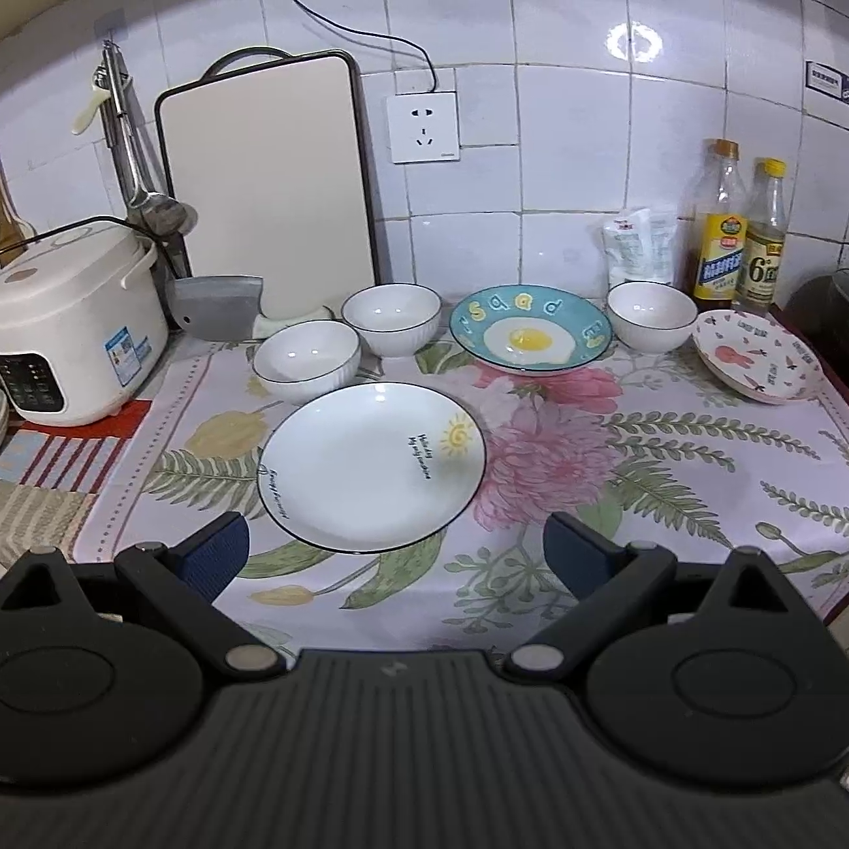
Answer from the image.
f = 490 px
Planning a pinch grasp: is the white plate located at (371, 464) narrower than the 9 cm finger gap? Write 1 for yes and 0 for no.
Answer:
0
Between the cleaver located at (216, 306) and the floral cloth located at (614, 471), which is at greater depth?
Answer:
cleaver
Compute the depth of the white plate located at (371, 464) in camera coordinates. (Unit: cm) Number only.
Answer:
45.8
